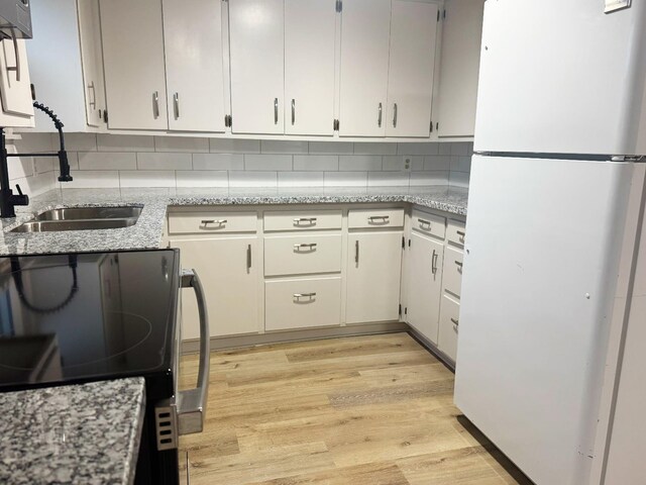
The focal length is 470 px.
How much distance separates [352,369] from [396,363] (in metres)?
0.27

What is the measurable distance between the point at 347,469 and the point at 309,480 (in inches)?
6.3

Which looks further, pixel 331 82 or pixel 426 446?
pixel 331 82

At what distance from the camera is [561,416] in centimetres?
146

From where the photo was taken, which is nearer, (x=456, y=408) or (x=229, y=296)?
(x=456, y=408)

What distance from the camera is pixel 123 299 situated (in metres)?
0.93

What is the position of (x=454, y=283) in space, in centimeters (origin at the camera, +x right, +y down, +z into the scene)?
(70, 22, 247)

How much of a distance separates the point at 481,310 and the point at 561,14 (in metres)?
1.05

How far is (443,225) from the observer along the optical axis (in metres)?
2.54

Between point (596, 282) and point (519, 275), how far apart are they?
1.05 feet

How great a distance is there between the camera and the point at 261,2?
2.71 meters

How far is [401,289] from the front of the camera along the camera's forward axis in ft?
10.0

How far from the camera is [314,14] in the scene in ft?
9.21

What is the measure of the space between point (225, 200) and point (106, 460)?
222 cm

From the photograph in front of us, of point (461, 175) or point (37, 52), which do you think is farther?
point (461, 175)

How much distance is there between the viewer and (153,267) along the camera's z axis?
1.16 m

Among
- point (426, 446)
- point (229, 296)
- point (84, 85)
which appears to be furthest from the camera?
point (229, 296)

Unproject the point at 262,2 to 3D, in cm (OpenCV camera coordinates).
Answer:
(-35, -139, 271)

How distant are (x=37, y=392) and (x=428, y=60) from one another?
9.96ft

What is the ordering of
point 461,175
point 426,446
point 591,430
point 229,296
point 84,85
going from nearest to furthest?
1. point 591,430
2. point 426,446
3. point 84,85
4. point 229,296
5. point 461,175

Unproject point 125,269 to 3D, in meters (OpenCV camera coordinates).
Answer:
(-0.48, 0.07, 1.14)

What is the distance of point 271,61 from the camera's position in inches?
110

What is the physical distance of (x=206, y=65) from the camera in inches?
107
